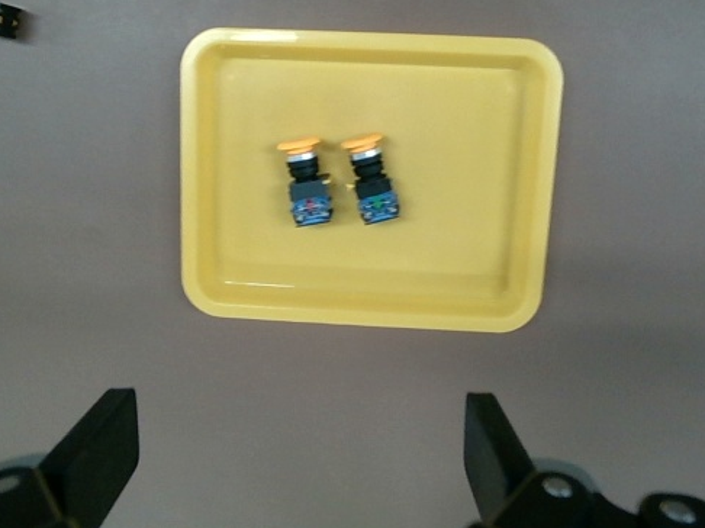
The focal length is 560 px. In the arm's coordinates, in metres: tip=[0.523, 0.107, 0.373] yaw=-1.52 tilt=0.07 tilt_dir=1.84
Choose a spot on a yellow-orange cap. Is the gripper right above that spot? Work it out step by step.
Yellow-orange cap: at (364, 142)
Going straight down, the gripper lands at: (354, 213)
Offset right in the image ≈ 0.010 m
Offset up in the image ≈ 0.068 m
Image right, in the arm's axes = (cos(yaw), sin(yaw)) = (cos(-1.52), sin(-1.52)) = (0.051, -0.999)
Image up, in the arm's axes = (-sin(yaw), cos(yaw)) = (0.999, 0.051)
Move = offset right · image right + offset up · image up = 0.010 · (0.051, -0.999) + 0.068 · (0.999, 0.051) = (0.068, -0.007) m
Target = tip + move = (0.523, 0.107) + (0.068, -0.007) = (0.591, 0.100) m
Length of the move = √(0.068² + (-0.007)²) = 0.068 m
Lined up (within 0.02 m)? 0.068 ≥ 0.02, so no
